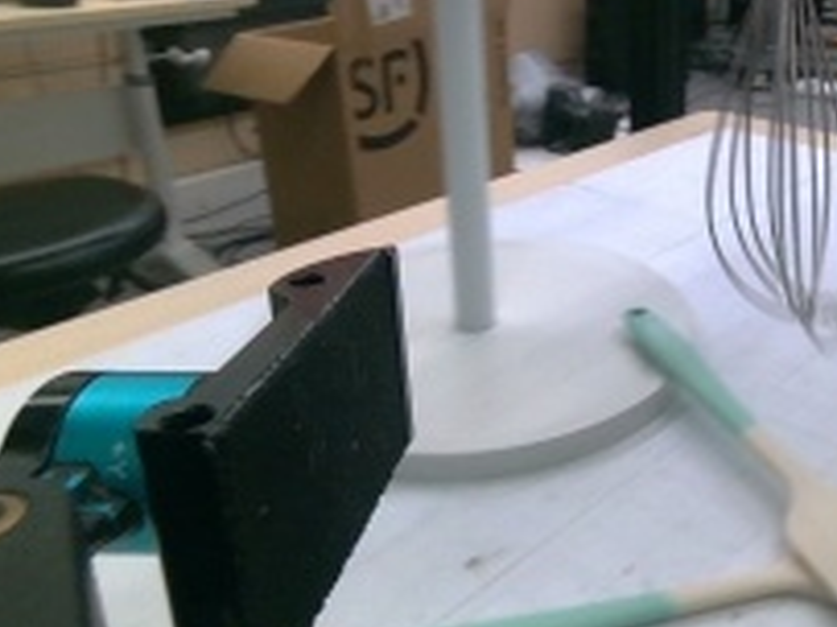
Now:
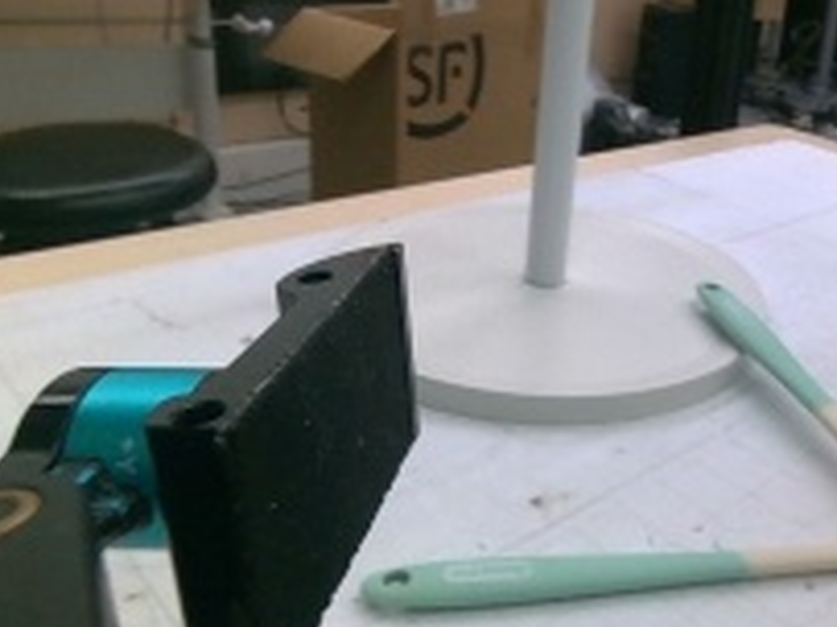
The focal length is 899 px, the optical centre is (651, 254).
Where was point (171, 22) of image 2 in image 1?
[106, 63]
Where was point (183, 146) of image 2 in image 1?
[130, 195]
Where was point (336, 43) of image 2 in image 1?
[274, 66]
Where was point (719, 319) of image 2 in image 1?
[646, 346]
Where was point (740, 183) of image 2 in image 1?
[672, 185]
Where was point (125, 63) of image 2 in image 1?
[64, 111]
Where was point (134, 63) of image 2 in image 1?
[73, 110]
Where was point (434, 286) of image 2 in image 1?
hidden
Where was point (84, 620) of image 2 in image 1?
on the gripper
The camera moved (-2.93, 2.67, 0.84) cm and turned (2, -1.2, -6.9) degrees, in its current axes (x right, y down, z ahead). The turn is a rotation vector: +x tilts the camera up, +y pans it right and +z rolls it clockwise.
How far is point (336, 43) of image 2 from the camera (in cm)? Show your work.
Same point in image 1: (274, 66)
Lens distortion: small
Corrected for the turn = (274, 66) rotated by (-2, 1.2, 6.9) degrees = (322, 58)
Disparity in y = 58 − 43 = 15 px
Pixels from centre = 58 − 254 = -196 px
Depth = (focal length × move down − pixels from centre × move ahead) ÷ disparity = (899 × 2.67 − (-196) × 0.84) ÷ 15 = (2400.33 − (-164.64)) ÷ 15 = 2564.97 ÷ 15 = 171.0 cm
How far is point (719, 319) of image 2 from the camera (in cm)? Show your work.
Same point in image 1: (646, 346)
Lens distortion: small
Corrected for the turn = (646, 346) rotated by (-2, 1.2, 6.9) degrees = (652, 378)
Disparity in x = 652 − 719 = -67 px
Pixels from centre = 652 − 651 = 1 px
Depth = (focal length × move right − pixels from centre × move ahead) ÷ disparity = (899 × (-2.93) − 1 × 0.84) ÷ (-67) = (-2634.07 − 0.84) ÷ (-67) = -2634.91 ÷ (-67) = 39.3 cm
